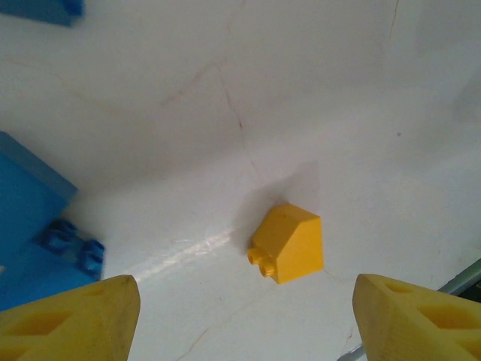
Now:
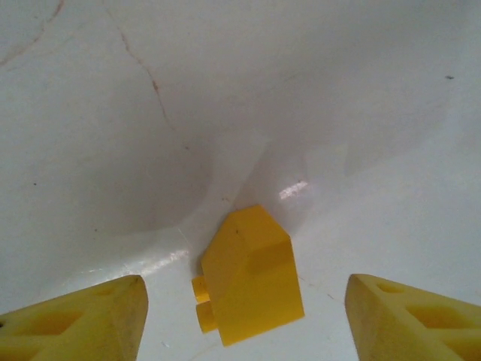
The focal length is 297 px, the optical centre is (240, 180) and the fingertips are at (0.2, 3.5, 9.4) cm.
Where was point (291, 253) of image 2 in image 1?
[320, 227]
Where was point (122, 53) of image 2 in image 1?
[225, 104]
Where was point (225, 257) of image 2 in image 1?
[277, 232]
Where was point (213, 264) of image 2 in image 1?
[266, 237]
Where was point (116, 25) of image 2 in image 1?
[225, 88]
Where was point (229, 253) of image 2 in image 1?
[280, 229]
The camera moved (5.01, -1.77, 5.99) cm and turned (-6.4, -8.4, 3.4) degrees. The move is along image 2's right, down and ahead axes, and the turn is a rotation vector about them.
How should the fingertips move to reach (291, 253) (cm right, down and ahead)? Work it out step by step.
In image 1: (320, 227)
Lens distortion: small
Without the rotation = (320, 227) rotated by (6.4, 8.4, -3.4) degrees = (370, 189)
Disparity in x = 370 − 291 = 79 px
Pixels from centre = 370 − 240 = 130 px
Depth = (focal length × move right − pixels from centre × move ahead) / disparity = (297 × 5.01 − 130 × 5.99) / 79 = (1487.97 − 778.7) / 79 = 709.27 / 79 = 9.0 cm
Right of the camera = (x − centre x) × depth / focal length = (291 − 240) × 9.0 / 297 = 1.5 cm
Down from the camera = (y − centre y) × depth / focal length = (253 − 180) × 9.0 / 297 = 2.2 cm
From the fingertips = (right, down, depth) − fingertips = (1.5, 2.2, 9.0) − (0.2, 3.5, 9.4) = (1.3, -1.3, -0.4) cm
Between the fingers? maybe
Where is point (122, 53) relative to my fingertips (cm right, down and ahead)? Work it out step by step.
In image 1: (225, 104)
Lens distortion: small
Without the rotation = (225, 104) rotated by (6.4, 8.4, -3.4) degrees = (263, 67)
Disparity in x = 263 − 122 = 141 px
Pixels from centre = 263 − 240 = 23 px
Depth = (focal length × move right − pixels from centre × move ahead) / disparity = (297 × 5.01 − 23 × 5.99) / 141 = (1487.97 − 137.77) / 141 = 1350.2 / 141 = 9.6 cm
Right of the camera = (x − centre x) × depth / focal length = (122 − 240) × 9.6 / 297 = -3.8 cm
Down from the camera = (y − centre y) × depth / focal length = (53 − 180) × 9.6 / 297 = -4.1 cm
From the fingertips = (right, down, depth) − fingertips = (-3.8, -4.1, 9.6) − (0.2, 3.5, 9.4) = (-4.0, -7.6, 0.2) cm
Between the fingers? no
